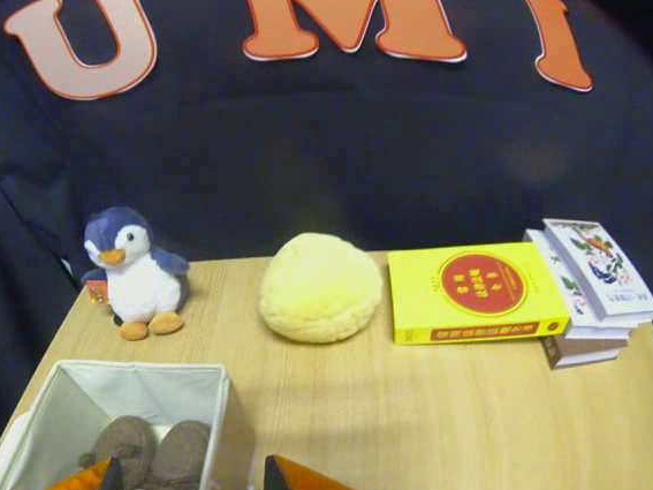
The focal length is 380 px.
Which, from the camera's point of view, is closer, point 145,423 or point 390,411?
point 145,423

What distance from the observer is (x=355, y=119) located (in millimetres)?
601

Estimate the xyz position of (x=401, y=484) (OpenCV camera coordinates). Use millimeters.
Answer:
(111, 288, 340)

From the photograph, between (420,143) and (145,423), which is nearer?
(145,423)

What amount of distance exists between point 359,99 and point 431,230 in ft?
0.973

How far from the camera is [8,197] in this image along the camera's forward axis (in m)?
0.652

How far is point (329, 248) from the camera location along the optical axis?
0.527 meters

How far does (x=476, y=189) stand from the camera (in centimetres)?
65.8

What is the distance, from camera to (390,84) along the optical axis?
0.559m

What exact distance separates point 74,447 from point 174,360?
0.761ft

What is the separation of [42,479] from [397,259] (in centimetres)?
59.0

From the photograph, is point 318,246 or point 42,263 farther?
point 42,263

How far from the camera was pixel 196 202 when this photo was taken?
2.379 feet

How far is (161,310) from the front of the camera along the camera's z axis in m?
0.523

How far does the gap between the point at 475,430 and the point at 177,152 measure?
69.5 centimetres

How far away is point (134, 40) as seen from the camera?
0.507 metres

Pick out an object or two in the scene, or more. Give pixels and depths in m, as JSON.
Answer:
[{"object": "table", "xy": [456, 435], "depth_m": 0.390}, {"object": "yellow round cushion", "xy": [319, 286], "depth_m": 0.467}, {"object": "open white fabric storage box", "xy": [90, 386], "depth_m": 0.306}, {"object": "plush penguin", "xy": [135, 272], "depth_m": 0.490}, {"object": "yellow book", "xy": [476, 292], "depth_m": 0.526}]

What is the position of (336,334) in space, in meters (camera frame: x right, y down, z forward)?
(0.017, 0.132, 0.484)
